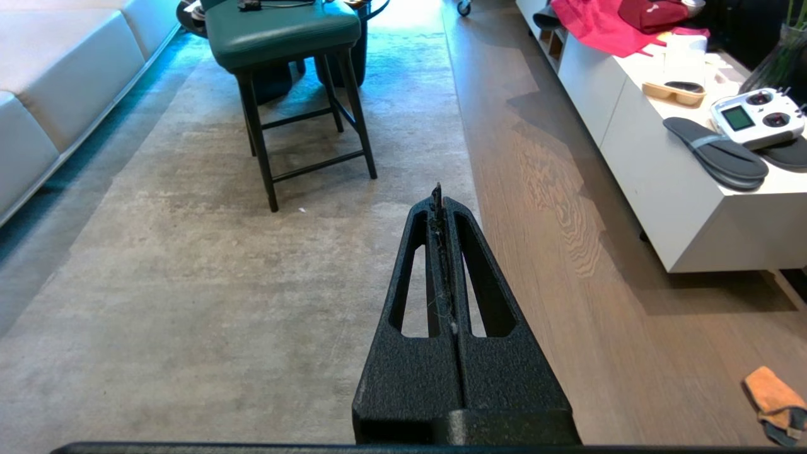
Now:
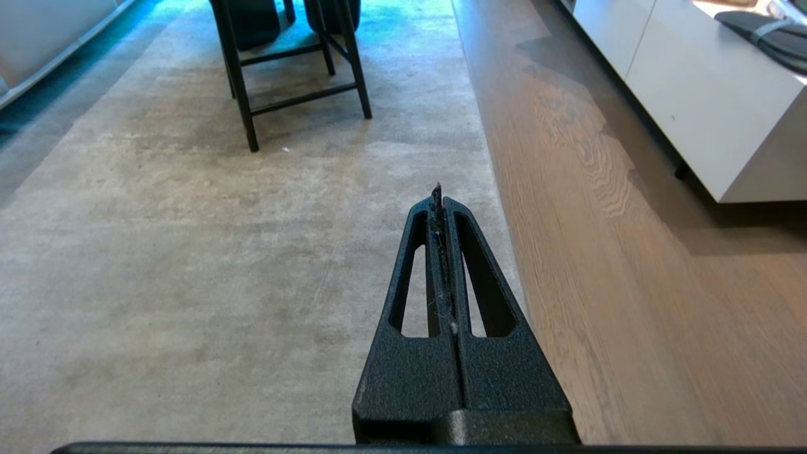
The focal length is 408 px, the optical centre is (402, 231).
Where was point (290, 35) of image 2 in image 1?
[301, 88]
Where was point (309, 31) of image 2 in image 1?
[318, 84]
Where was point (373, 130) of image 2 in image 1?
[378, 191]
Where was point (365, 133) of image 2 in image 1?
[371, 193]
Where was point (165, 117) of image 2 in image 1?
[193, 175]
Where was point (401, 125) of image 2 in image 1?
[403, 186]
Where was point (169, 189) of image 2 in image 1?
[202, 248]
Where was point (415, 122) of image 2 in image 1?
[415, 182]
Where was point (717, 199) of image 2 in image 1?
[668, 269]
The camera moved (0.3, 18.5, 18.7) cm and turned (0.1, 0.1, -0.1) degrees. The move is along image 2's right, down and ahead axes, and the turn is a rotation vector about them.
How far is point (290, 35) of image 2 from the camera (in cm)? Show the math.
In image 1: (301, 88)
Lens distortion: small
With the camera's turn undone = (301, 88) rotated by (-0.1, -0.1, 0.1) degrees = (301, 89)
Disparity in y = 89 - 35 = 54 px
Pixels from centre = 89 - 231 = -142 px
Depth = (focal length · move down - pixels from centre · move ahead) / disparity = (408 · 18.5 - (-142) · 18.7) / 54 = (7548 - (-2655.4)) / 54 = 10203.4 / 54 = 189.0 cm
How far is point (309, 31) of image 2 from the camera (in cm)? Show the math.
In image 1: (318, 84)
Lens distortion: small
With the camera's turn undone = (318, 84) rotated by (-0.1, -0.1, 0.1) degrees = (318, 85)
Disparity in y = 85 - 31 = 54 px
Pixels from centre = 85 - 231 = -146 px
Depth = (focal length · move down - pixels from centre · move ahead) / disparity = (408 · 18.5 - (-146) · 18.7) / 54 = (7548 - (-2730.2)) / 54 = 10278.2 / 54 = 190.3 cm
